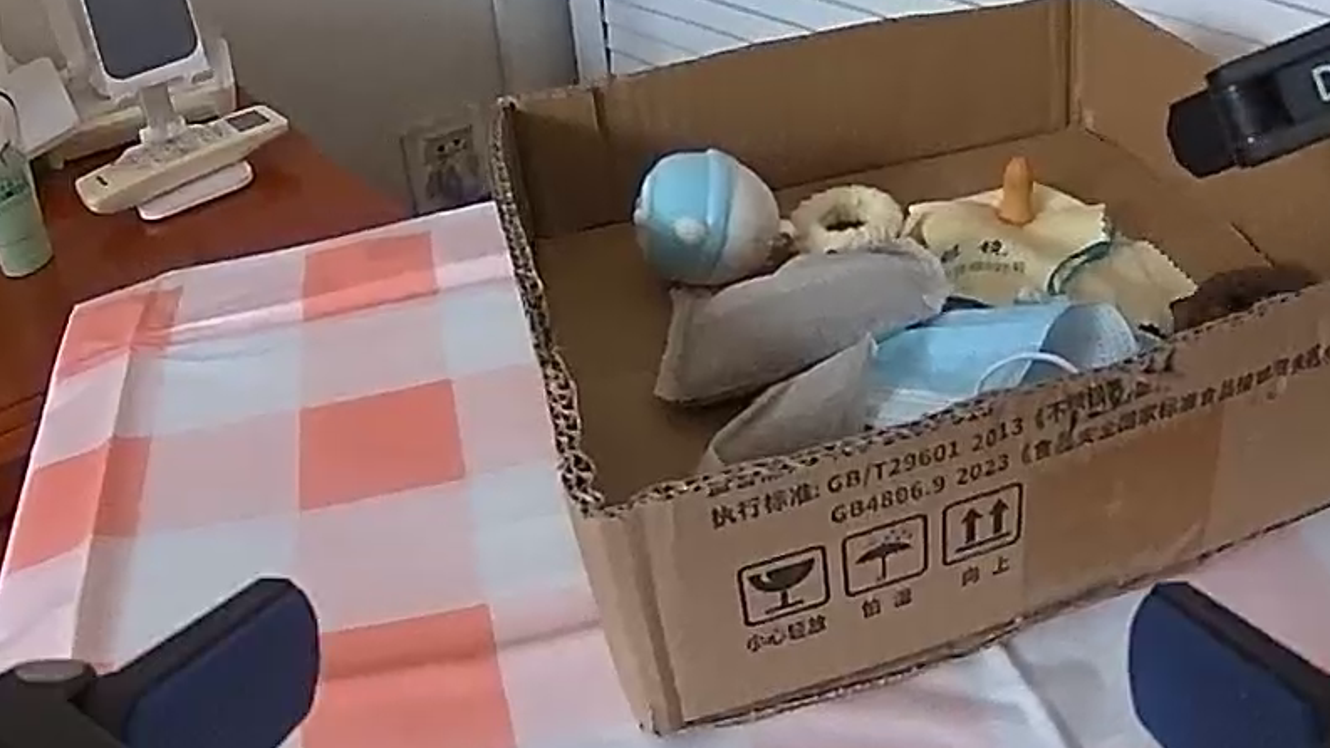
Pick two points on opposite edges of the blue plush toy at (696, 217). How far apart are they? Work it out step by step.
Actual size ≈ 4.8 cm
Endpoints: (634, 217), (779, 217)
Size in pixels = 779 − 634 = 145 px
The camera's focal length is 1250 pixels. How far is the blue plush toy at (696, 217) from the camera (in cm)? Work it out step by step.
Depth = focal length × actual size / size in pixels = 1250 × 4.8 / 145 = 41.4 cm
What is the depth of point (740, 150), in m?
0.494
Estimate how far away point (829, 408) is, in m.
0.316
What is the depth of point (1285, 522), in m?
0.328
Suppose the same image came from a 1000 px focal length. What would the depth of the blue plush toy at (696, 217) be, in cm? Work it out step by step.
Depth = focal length × actual size / size in pixels = 1000 × 4.8 / 145 = 33.1 cm
